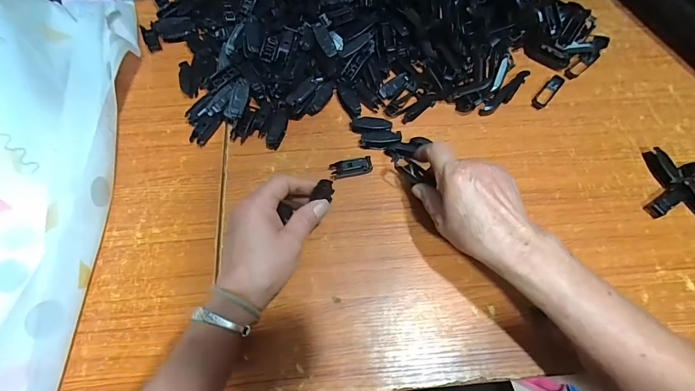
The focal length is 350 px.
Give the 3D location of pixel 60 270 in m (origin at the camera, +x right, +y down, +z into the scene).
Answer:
(-0.268, 0.070, 0.330)

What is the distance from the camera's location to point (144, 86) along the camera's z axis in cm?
46.1

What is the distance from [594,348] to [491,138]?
10.04 inches

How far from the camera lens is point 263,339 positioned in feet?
1.137

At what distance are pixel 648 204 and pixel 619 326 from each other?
215 mm

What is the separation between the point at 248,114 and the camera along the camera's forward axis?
1.390 ft

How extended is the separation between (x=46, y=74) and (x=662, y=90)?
760 mm

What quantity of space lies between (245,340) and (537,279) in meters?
0.269

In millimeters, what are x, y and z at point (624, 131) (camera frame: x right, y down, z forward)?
(351, -82, 448)

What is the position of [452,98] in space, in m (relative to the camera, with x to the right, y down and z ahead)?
(0.134, -0.123, 0.451)

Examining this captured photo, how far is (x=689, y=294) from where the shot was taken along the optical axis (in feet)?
1.202

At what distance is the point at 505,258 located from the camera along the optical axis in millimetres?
286

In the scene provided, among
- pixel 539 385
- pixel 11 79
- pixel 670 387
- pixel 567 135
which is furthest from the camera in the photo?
pixel 539 385

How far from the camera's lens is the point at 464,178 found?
30.6cm

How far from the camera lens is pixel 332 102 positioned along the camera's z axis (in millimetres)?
454

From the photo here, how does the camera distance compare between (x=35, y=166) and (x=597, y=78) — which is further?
(x=597, y=78)

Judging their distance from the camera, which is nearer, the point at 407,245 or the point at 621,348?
the point at 621,348

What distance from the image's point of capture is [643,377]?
0.252 meters

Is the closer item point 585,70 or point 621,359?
point 621,359

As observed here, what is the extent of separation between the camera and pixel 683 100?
460 mm

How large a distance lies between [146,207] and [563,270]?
415 mm

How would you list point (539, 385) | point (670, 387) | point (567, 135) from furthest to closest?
point (539, 385)
point (567, 135)
point (670, 387)

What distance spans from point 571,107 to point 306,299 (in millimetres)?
412
